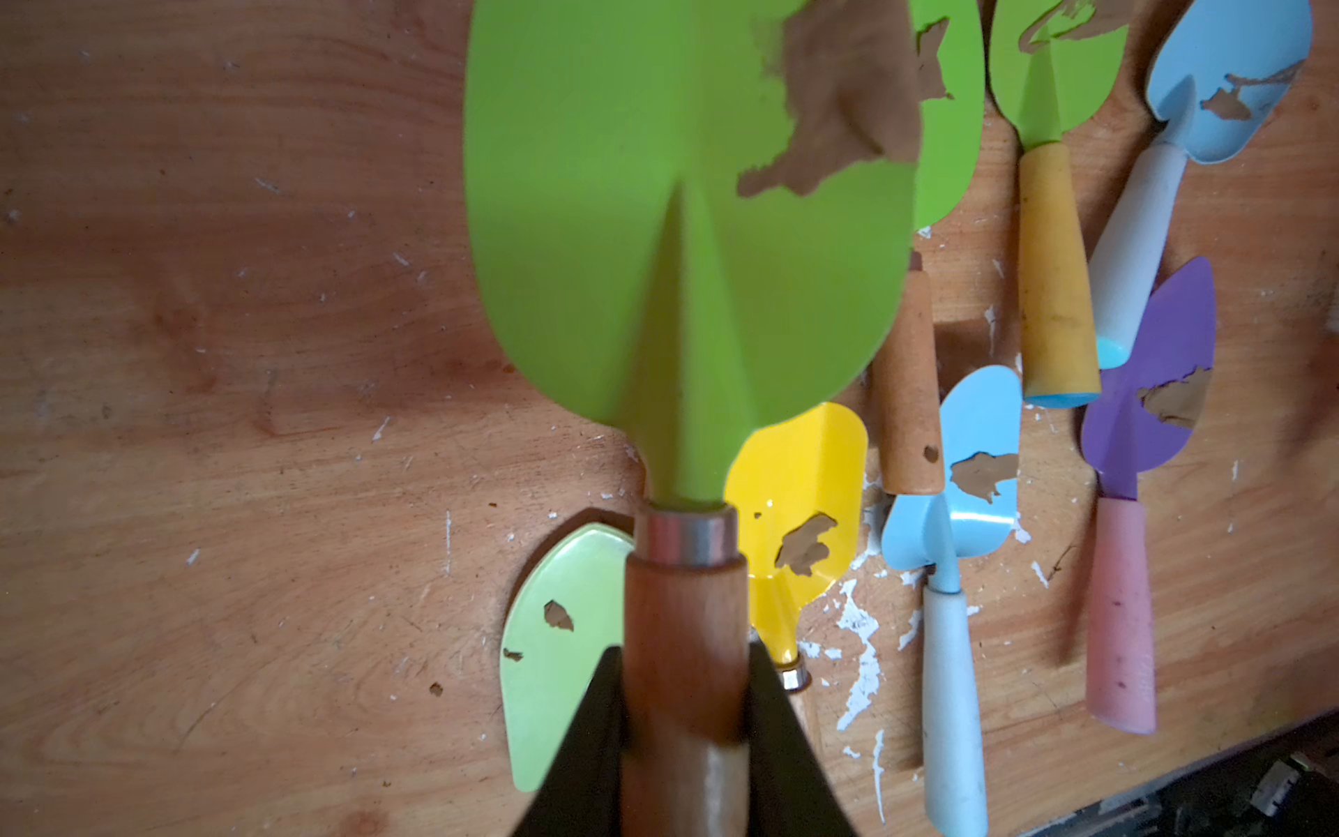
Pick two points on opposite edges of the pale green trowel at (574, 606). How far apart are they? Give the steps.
Real size ≈ 8.3 cm
Endpoints: (506, 730), (618, 529)
Size in the image = √((618 − 506)² + (730 − 529)²) = 230 px
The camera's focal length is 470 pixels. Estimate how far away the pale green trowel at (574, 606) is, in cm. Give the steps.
Depth = focal length × real size ÷ size in the image = 470 × 8.3 ÷ 230 = 17.0 cm
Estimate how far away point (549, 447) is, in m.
0.172
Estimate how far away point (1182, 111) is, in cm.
22.0
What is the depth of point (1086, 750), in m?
0.272
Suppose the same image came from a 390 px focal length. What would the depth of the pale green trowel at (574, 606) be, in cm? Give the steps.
Depth = focal length × real size ÷ size in the image = 390 × 8.3 ÷ 230 = 14.1 cm
